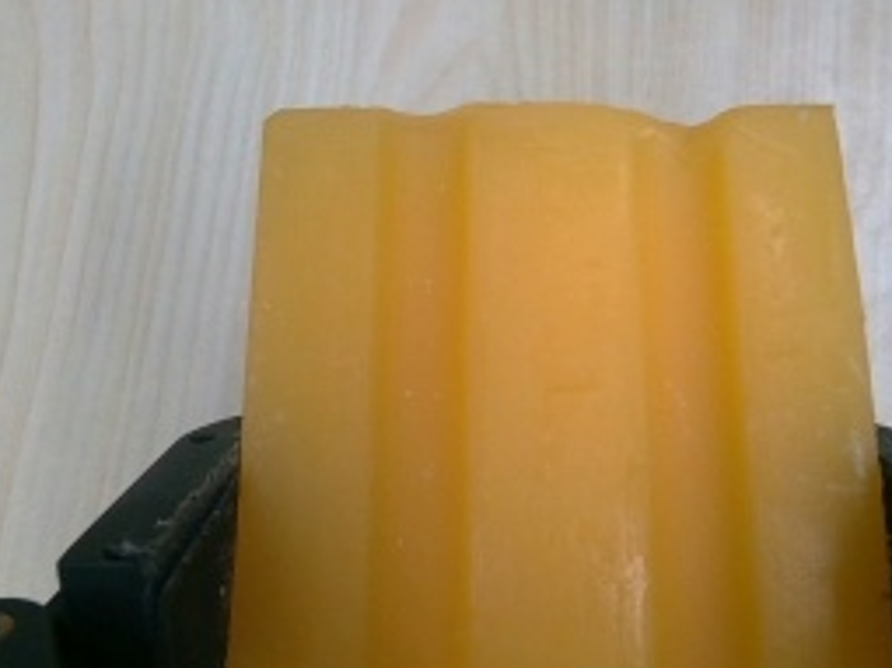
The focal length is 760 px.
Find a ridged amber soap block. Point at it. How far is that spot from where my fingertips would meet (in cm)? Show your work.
Where the fingertips would meet: at (540, 463), depth ≈ 11.4 cm
Ridged amber soap block: at (561, 638), depth ≈ 7.5 cm
Forward = object depth - fingertip depth = 7.5 - 11.4 = -3.9 cm
Right of the fingertips ≈ -0.1 cm
Down from the fingertips ≈ 1.5 cm
Distance = √(forward² + right² + down²) = √((-3.9)² + (-0.1)² + 1.5²) = 4.2 cm
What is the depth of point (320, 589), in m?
0.078
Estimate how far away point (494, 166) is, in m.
0.084
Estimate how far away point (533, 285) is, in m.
0.081
